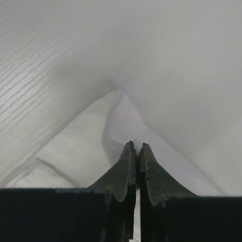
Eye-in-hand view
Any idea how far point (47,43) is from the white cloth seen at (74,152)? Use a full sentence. Point (47,43) and the white cloth seen at (74,152) are 10.2 cm apart.
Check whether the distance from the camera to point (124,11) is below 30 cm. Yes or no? yes
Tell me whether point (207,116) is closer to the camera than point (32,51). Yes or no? no
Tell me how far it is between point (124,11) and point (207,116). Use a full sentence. The real-world distance between point (124,11) and point (207,116) is approximately 14.7 cm.
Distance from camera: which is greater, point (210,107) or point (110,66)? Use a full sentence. In terms of distance to the camera, between point (210,107) and point (110,66) the larger belongs to point (210,107).
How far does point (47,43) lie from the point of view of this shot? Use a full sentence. As far as I can tell, point (47,43) is 19.5 cm from the camera.
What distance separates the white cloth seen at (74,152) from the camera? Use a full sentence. Measured from the camera, the white cloth seen at (74,152) is 21.8 cm away.
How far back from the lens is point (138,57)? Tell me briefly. Point (138,57) appears at a camera distance of 21.8 cm.
